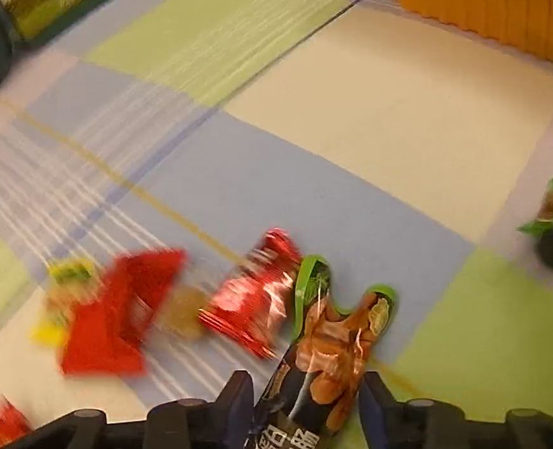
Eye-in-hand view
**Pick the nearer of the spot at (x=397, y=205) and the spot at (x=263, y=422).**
Between the spot at (x=397, y=205) and the spot at (x=263, y=422), the one that comes first in depth is the spot at (x=263, y=422).

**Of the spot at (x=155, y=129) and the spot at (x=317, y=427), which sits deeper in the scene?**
Looking at the spot at (x=155, y=129) and the spot at (x=317, y=427), the one further back is the spot at (x=155, y=129).

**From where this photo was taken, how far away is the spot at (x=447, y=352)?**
The camera sees the spot at (x=447, y=352) at a depth of 17.1 cm.

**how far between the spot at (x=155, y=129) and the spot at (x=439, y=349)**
The actual distance between the spot at (x=155, y=129) and the spot at (x=439, y=349) is close to 21.1 cm.

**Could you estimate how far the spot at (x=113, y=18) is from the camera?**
In camera coordinates, the spot at (x=113, y=18) has a depth of 41.3 cm.

